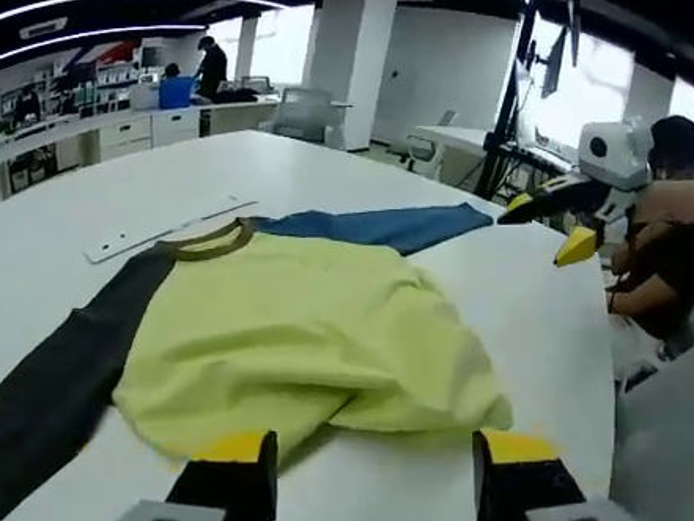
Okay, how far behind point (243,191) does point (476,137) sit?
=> approximately 1.81 metres
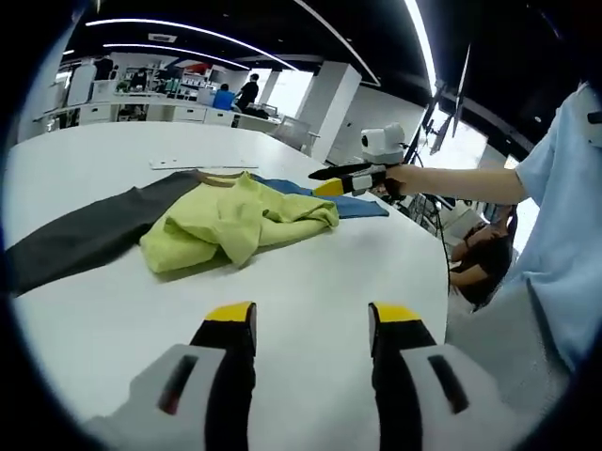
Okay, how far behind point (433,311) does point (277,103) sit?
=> approximately 5.11 metres
